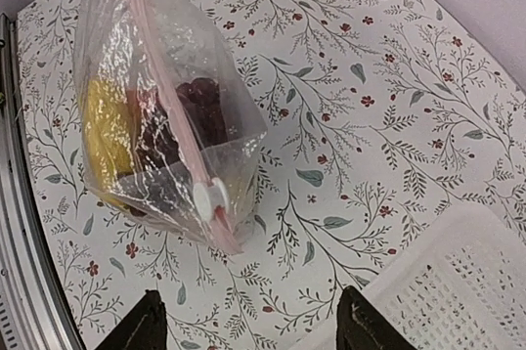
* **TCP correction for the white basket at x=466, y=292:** Right by 24.9 cm, down by 19.9 cm
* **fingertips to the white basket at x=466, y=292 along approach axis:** 12.2 cm
